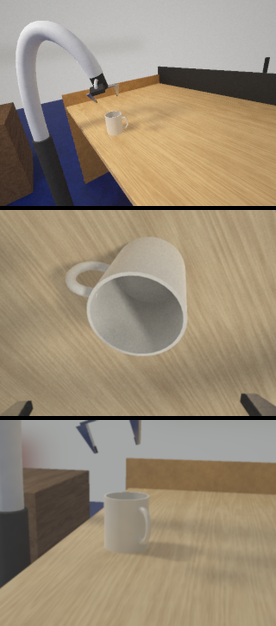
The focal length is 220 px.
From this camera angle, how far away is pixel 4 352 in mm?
412

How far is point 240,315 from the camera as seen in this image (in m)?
0.289

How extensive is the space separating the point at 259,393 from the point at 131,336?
257 millimetres

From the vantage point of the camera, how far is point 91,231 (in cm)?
25.9

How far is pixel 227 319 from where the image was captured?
0.969ft

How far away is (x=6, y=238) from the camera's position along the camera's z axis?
0.281 m

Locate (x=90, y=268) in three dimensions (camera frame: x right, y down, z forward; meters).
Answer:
(-0.054, -0.050, 0.247)

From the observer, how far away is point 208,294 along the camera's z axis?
0.280m

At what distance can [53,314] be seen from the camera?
33.9cm

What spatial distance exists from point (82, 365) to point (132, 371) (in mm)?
91

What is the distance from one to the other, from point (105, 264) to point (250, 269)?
163 mm

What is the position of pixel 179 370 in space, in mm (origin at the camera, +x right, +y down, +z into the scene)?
(67, 95, 362)

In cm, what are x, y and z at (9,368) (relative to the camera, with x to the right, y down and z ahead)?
(-26.2, 11.4, 43.7)

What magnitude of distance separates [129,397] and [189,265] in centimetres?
28.2

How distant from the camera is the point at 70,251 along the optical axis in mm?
277

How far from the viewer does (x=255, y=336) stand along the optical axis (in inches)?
11.93

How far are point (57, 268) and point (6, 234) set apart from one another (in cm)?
7.7

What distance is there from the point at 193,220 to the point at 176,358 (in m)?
0.204
